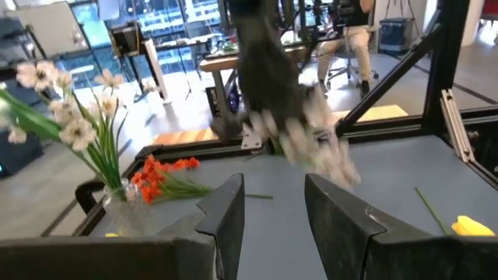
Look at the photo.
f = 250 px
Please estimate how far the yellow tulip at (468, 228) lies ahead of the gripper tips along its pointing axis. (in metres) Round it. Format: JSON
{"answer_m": 0.18}
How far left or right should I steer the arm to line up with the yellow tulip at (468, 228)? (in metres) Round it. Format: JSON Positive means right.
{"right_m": 0.28}
